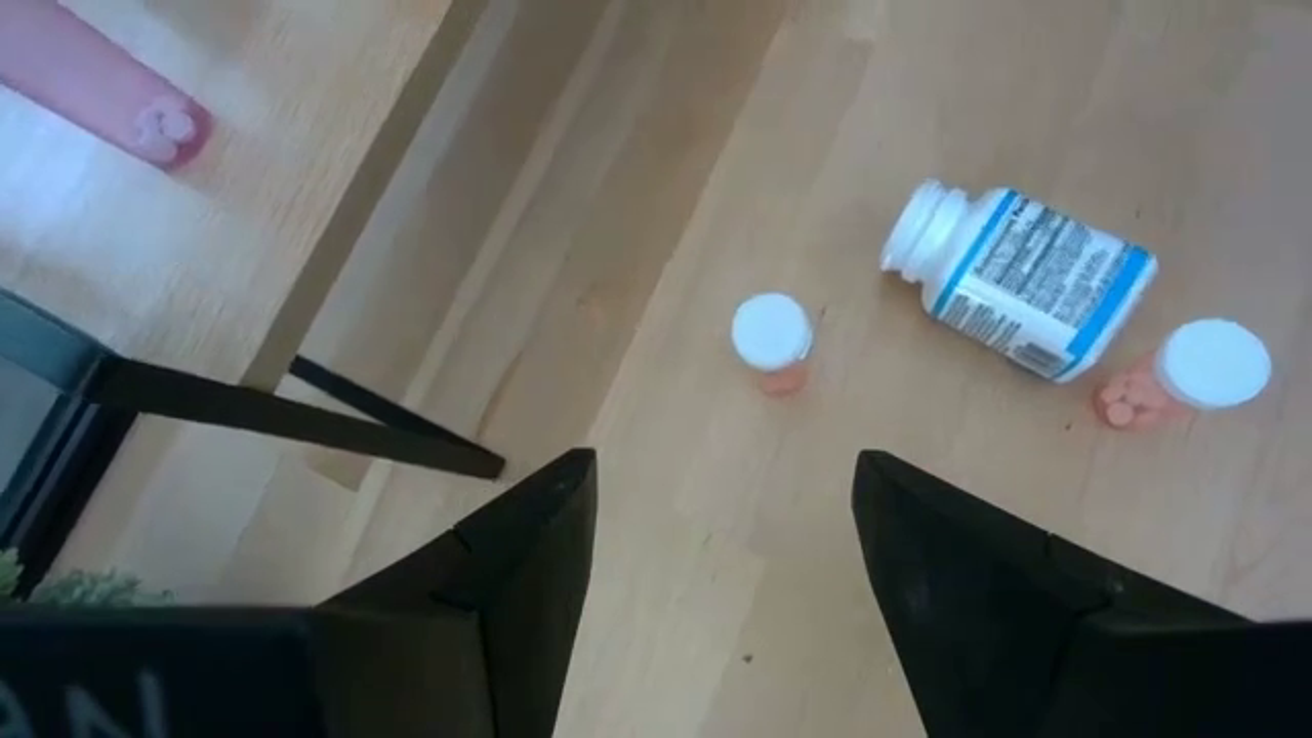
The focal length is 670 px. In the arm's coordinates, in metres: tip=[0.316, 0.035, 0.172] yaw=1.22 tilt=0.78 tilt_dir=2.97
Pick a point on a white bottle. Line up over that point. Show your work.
White bottle: pixel (1036, 279)
Where the gripper would land: (763, 593)
Offset right in the picture: about 0.103 m
Offset up in the picture: about 0.096 m
Picture right, in the arm's axes = (cos(yaw), sin(yaw)) = (cos(1.22), sin(1.22)) = (0.344, 0.939)
Picture up, in the arm's axes = (-sin(yaw), cos(yaw)) = (-0.939, 0.344)
Move = offset right * picture right + offset up * picture up = 0.103 * (0.344, 0.939) + 0.096 * (-0.939, 0.344) = (-0.055, 0.130) m
Target = tip + move = (0.316, 0.035) + (-0.055, 0.130) = (0.261, 0.165) m
Length of the move = sqrt((-0.055)^2 + 0.130^2) = 0.141 m
Lined up to begin with (within 0.02 m)? 0.141 >= 0.02, so no
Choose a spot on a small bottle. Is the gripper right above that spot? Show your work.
Small bottle: pixel (1204, 372)
Where the gripper would land: (763, 593)
Offset right in the picture: about 0.135 m
Offset up in the picture: about 0.051 m
Picture right, in the arm's axes = (cos(yaw), sin(yaw)) = (cos(1.22), sin(1.22)) = (0.344, 0.939)
Picture up, in the arm's axes = (-sin(yaw), cos(yaw)) = (-0.939, 0.344)
Move = offset right * picture right + offset up * picture up = 0.135 * (0.344, 0.939) + 0.051 * (-0.939, 0.344) = (-0.001, 0.144) m
Target = tip + move = (0.316, 0.035) + (-0.001, 0.144) = (0.315, 0.179) m
Length of the move = sqrt((-0.001)^2 + 0.144^2) = 0.144 m
Lined up (within 0.02 m)? 0.144 >= 0.02, so no
